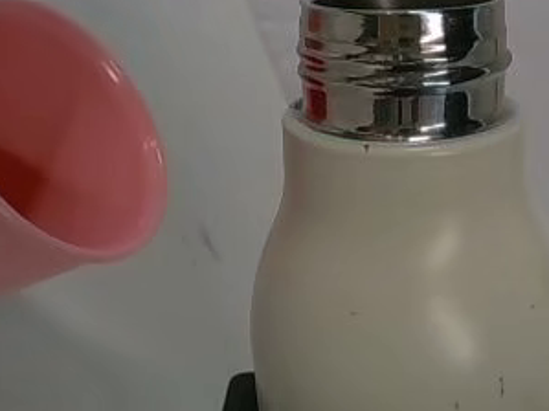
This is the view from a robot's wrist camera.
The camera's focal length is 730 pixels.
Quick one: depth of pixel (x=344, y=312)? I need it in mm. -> 138 mm
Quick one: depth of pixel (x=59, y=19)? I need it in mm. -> 187 mm
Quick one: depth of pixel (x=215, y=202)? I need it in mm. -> 385 mm
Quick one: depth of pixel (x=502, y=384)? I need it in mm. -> 139 mm
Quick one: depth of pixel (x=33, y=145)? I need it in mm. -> 211 mm
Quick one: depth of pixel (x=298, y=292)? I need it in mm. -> 143 mm
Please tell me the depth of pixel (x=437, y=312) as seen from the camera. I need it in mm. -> 133 mm
